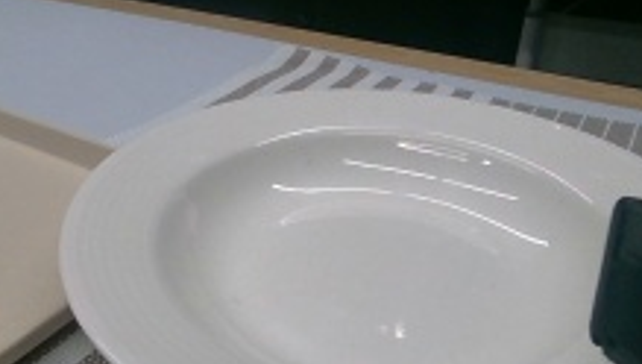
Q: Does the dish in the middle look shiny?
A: Yes, light is reflecting off its glossy surface.
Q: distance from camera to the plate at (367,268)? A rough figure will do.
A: around 232 mm
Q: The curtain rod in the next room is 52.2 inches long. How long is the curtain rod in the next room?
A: The curtain rod in the next room is 52.2 inches long.
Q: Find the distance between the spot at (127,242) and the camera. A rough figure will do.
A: around 196 mm
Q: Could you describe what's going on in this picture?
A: A glossy white plate with a wide rim and a sunken centre fills most of the view. Behind it is a pale surface with a pattern of grey-brown stripes, and a flat beige object sits to the left. A dark object pokes in at the right edge, and the background at the top is mostly dark.
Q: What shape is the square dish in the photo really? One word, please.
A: Round
